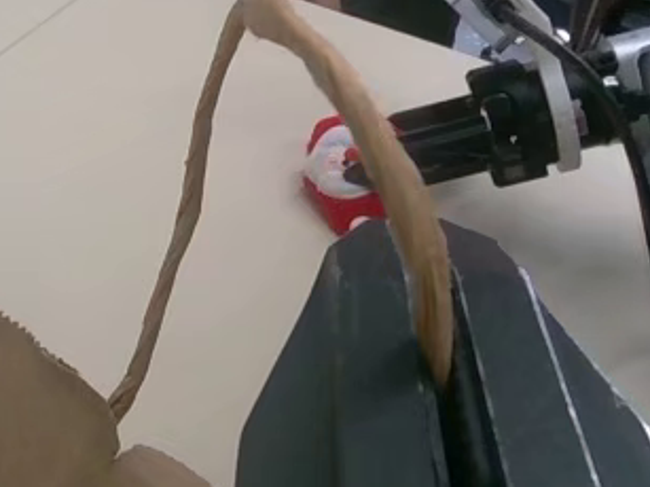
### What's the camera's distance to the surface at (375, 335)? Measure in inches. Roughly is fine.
3 inches from the camera.

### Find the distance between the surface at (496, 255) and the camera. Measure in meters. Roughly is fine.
The surface at (496, 255) sits about 0.08 meters away.

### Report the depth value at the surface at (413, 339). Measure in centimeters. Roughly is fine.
I'd estimate 7 centimeters.

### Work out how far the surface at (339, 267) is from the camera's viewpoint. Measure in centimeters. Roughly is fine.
Looks like 7 centimeters.

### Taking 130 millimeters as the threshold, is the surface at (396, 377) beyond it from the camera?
no

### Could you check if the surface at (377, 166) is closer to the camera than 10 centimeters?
yes

